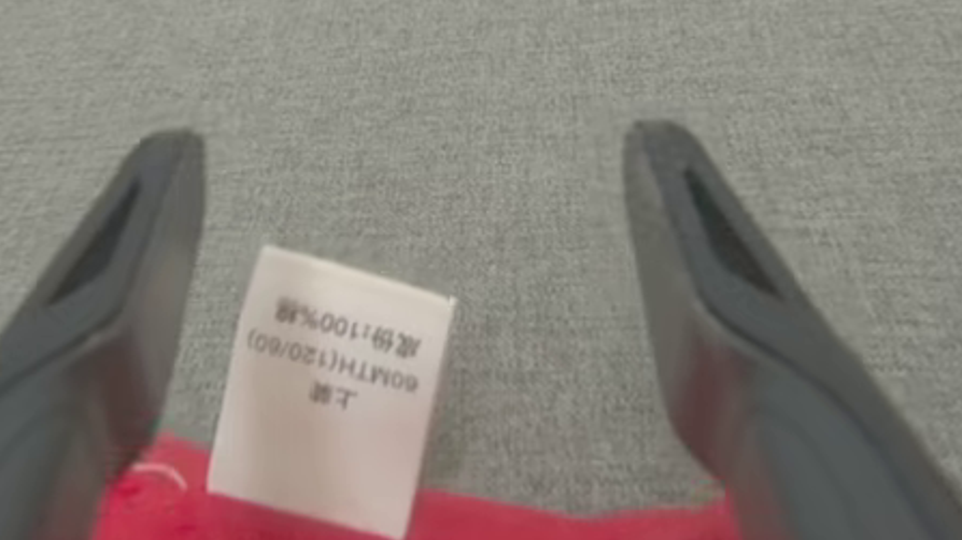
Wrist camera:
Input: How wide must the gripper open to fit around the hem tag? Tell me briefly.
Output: 1.0 inches
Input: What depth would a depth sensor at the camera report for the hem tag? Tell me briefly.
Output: Depth: 5.1 inches.
